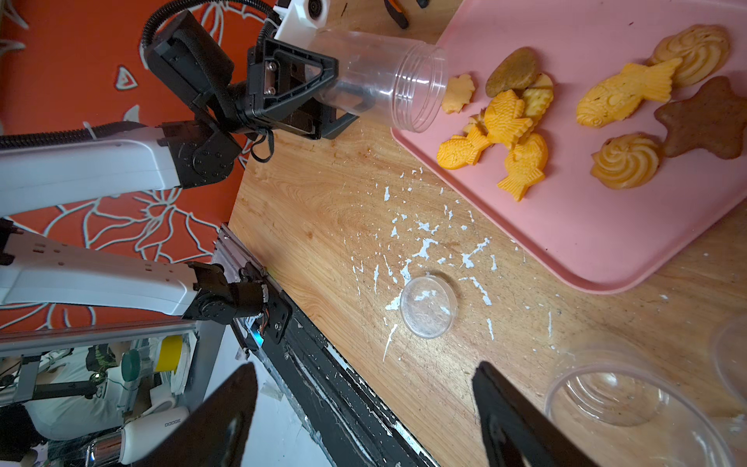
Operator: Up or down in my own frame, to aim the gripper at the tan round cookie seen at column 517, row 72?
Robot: Up.
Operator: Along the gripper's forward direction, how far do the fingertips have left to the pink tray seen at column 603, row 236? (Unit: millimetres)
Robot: 130 millimetres.
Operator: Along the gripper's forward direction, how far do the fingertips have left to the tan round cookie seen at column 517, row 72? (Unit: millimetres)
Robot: 238 millimetres.
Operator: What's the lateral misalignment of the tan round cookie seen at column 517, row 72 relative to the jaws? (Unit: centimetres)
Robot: 15.0 centimetres right.
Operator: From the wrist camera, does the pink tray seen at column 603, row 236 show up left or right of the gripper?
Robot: Right.
